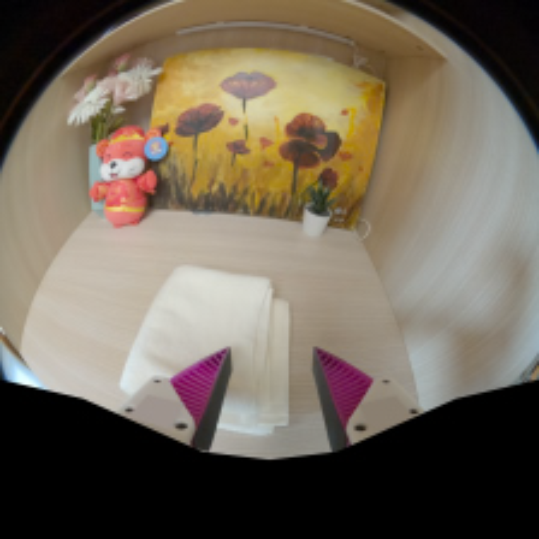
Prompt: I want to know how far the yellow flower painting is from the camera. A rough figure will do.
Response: 35 cm

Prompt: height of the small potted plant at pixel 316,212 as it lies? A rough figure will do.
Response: 12 cm

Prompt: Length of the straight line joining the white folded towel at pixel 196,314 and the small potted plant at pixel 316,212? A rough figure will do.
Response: 32 cm

